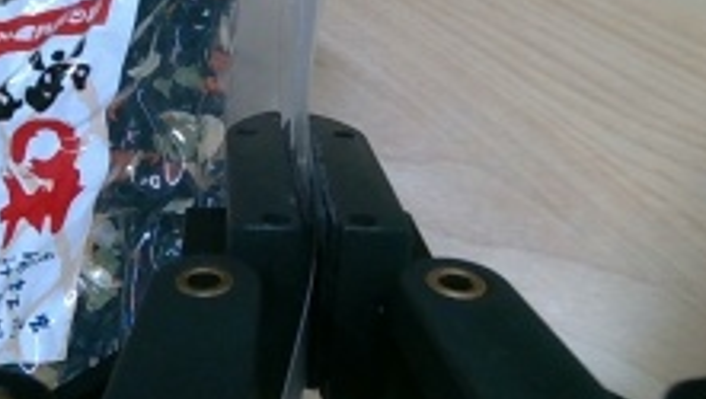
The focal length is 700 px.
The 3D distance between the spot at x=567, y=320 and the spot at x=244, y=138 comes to 115 mm.
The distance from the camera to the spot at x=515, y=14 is 227 mm.
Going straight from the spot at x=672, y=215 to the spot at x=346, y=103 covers 91 mm.
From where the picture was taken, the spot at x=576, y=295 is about 191 mm away.
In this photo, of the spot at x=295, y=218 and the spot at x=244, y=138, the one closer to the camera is the spot at x=295, y=218.
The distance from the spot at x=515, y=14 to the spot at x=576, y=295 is 90 mm.
